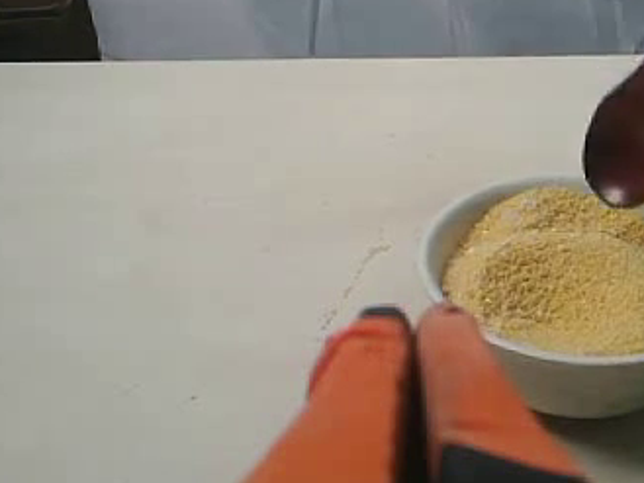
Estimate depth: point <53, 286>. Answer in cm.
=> 52.3 cm.
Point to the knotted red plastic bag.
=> I don't see any knotted red plastic bag in this image.
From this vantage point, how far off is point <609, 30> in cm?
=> It's about 88.1 cm away.
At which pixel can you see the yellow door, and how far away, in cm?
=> I can't spot any yellow door.
